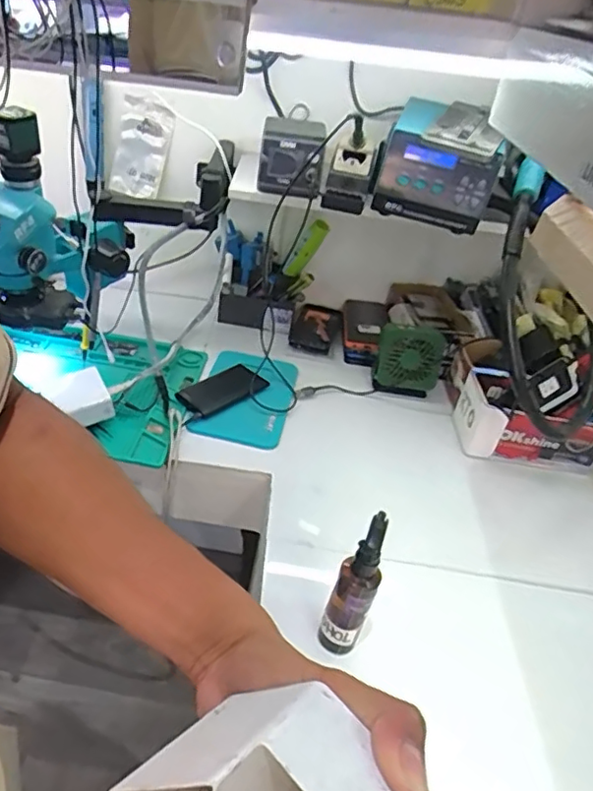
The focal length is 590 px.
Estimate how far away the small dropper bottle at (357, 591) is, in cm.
55.6
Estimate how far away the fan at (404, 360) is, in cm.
95.9
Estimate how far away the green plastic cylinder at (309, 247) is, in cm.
102.5
